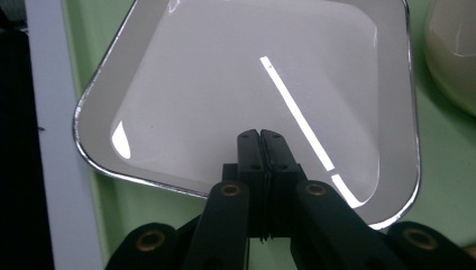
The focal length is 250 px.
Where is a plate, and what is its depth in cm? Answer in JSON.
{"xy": [219, 68], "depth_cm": 14.2}
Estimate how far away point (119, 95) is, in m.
0.134
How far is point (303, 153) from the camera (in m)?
0.122
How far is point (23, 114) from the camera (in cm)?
13.0
